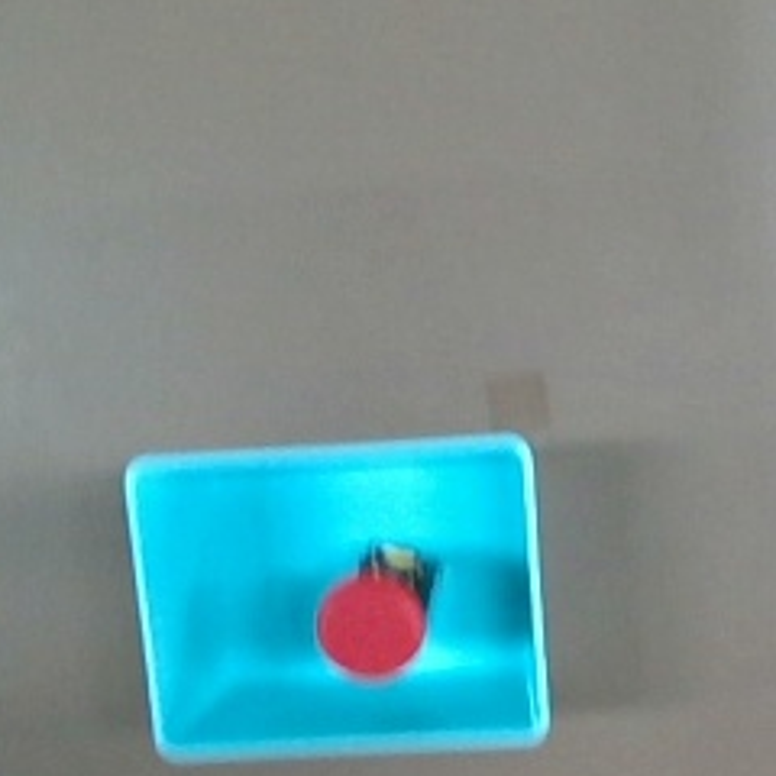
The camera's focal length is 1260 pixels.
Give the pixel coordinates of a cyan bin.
(x=337, y=729)
